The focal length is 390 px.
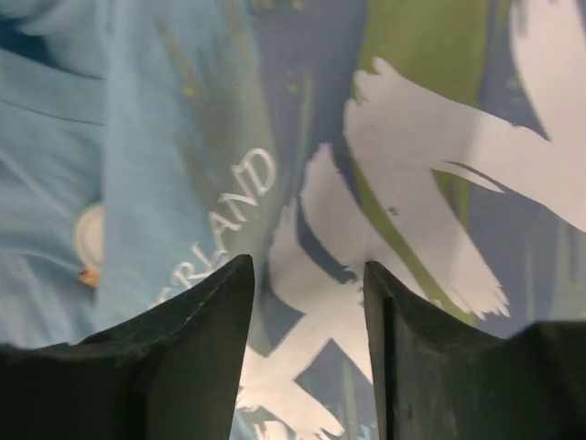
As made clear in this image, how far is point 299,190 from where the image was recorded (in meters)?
0.149

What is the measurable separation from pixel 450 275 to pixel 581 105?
7.1 centimetres

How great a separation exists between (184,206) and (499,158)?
0.388 ft

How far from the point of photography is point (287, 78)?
0.135 m

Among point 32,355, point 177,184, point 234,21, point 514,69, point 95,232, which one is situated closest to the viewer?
point 32,355

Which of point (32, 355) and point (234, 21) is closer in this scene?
point (32, 355)

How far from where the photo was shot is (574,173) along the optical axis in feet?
0.387

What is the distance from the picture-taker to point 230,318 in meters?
0.099

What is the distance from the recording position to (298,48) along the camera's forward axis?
5.08 inches

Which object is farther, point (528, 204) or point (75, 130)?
point (75, 130)

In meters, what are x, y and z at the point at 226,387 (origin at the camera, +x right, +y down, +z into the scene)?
(-0.016, 0.040, 0.097)

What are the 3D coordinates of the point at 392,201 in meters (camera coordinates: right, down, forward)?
(0.037, -0.007, 0.142)

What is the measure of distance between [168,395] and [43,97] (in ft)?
0.532

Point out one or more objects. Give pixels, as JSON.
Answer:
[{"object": "brooch", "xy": [88, 276]}]

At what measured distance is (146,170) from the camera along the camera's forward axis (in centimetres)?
15.4

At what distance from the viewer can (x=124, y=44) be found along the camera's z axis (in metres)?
0.139

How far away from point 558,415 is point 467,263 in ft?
0.402

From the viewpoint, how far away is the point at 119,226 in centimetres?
16.5
